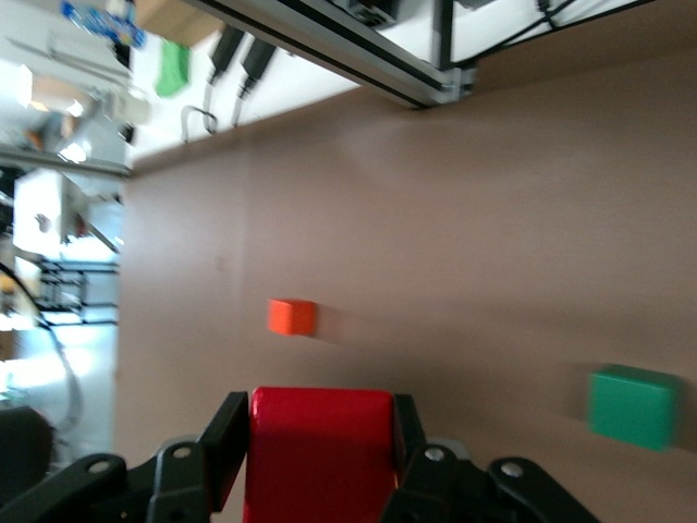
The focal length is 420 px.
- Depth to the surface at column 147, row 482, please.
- Roughly 11.0 centimeters from the viewpoint.
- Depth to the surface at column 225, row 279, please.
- Roughly 85.9 centimeters from the viewpoint.
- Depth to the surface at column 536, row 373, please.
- Roughly 41.4 centimeters from the viewpoint.
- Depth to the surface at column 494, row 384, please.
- Roughly 44.5 centimeters from the viewpoint.
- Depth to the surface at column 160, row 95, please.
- Roughly 114.2 centimeters from the viewpoint.
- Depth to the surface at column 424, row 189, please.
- Roughly 51.7 centimeters from the viewpoint.
